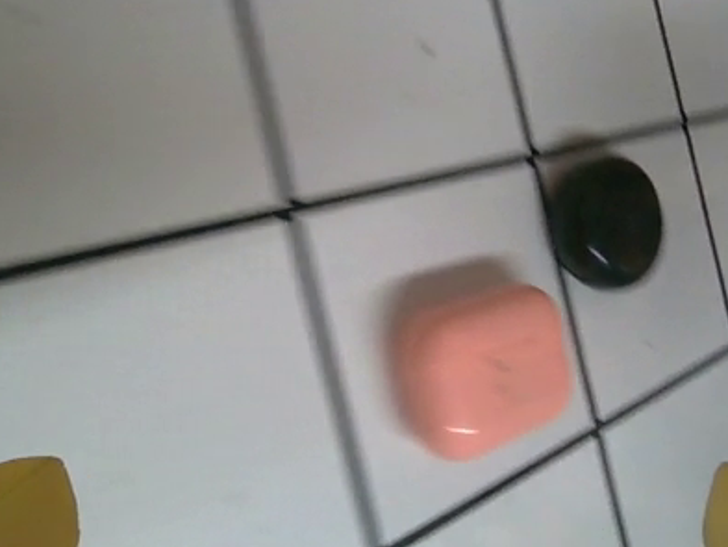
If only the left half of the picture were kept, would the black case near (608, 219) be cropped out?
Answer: Yes.
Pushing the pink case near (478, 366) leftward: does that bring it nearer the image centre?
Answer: Yes.
